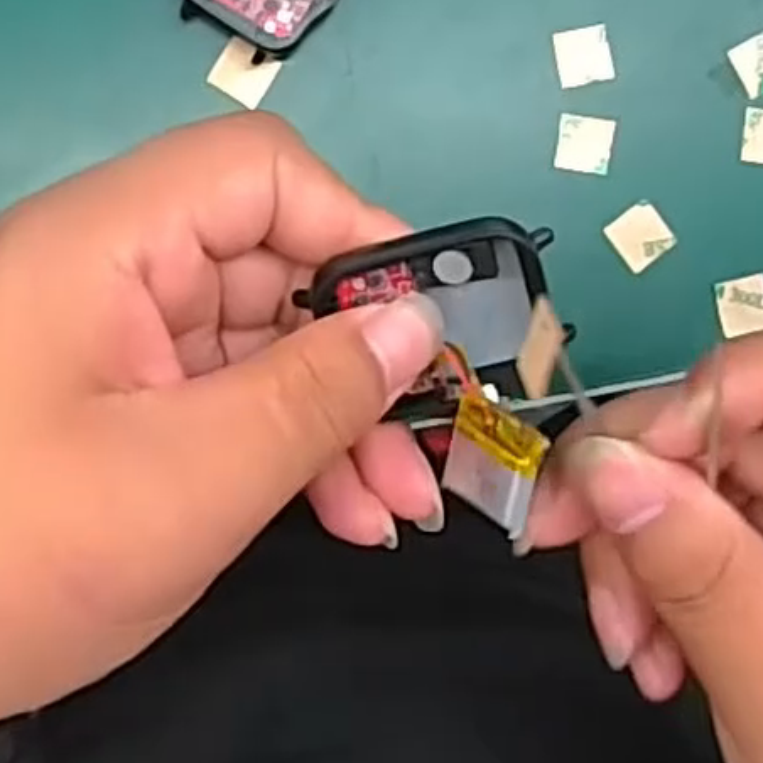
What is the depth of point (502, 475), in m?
0.202
